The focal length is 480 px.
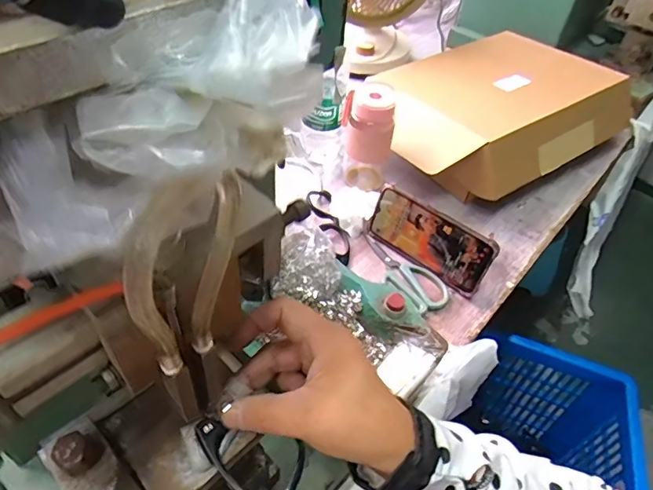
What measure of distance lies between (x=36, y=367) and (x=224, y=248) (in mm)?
85

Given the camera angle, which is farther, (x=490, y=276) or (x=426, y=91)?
(x=426, y=91)

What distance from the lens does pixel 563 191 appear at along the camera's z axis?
76.5cm

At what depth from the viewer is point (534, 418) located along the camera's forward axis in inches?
45.77

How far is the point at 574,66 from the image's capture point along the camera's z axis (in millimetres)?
871

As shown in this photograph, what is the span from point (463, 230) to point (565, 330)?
116.9cm

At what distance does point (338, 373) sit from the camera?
269mm

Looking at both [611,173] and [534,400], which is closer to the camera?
[611,173]

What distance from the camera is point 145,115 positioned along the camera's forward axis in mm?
113

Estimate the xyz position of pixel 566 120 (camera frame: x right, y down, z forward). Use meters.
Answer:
(0.363, -0.188, 0.722)

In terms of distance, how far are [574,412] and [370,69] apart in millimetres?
898

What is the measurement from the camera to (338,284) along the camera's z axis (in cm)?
50.9

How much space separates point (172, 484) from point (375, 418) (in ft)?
0.393

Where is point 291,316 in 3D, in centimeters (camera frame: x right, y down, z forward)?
(-2.0, 4.1, 27.8)

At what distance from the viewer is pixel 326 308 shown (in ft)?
1.616

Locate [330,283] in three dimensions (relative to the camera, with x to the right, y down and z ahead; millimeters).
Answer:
(5, 41, 502)

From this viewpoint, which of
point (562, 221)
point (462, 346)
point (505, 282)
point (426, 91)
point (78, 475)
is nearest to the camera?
point (78, 475)

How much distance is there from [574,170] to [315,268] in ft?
1.758

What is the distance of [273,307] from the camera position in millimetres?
278

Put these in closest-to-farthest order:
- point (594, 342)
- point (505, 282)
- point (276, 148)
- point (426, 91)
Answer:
point (276, 148) < point (505, 282) < point (426, 91) < point (594, 342)

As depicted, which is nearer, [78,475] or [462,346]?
[78,475]

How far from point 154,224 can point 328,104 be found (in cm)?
59.9

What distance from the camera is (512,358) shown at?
100.7 centimetres
